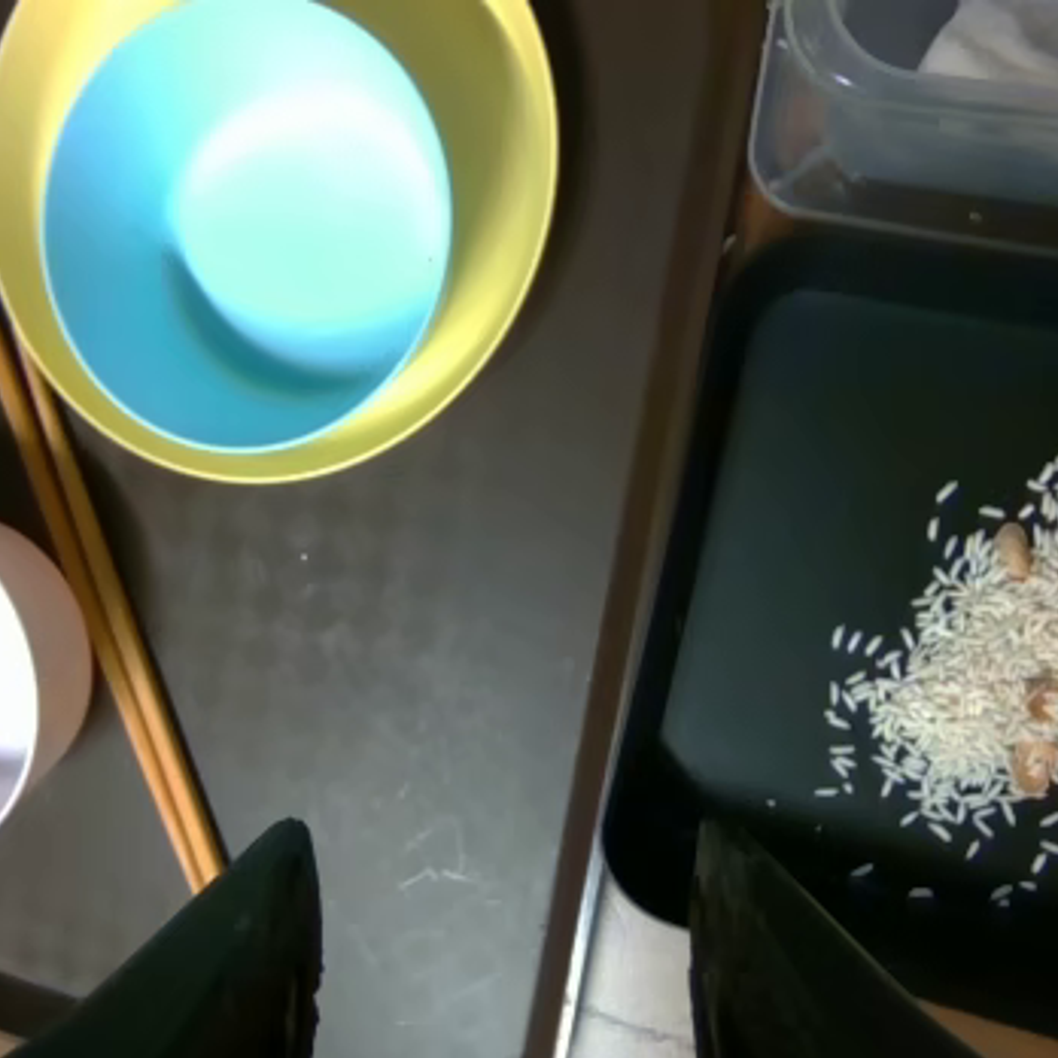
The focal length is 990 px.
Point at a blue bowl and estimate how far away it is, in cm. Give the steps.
Pixel: (247, 208)
Edges: (44, 224), (448, 224)
Size in the image = 448 − 44 = 404 px
True size ≈ 11.4 cm
Depth = focal length × true size ÷ size in the image = 990 × 11.4 ÷ 404 = 27.9 cm
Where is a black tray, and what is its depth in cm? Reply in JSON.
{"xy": [916, 363], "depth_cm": 27.2}
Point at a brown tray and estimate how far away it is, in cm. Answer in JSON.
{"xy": [390, 606], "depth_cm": 31.5}
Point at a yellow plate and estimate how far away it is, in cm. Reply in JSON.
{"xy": [463, 56], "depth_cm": 28.6}
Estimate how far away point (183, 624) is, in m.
0.333
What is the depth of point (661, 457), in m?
0.289
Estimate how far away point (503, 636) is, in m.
0.308
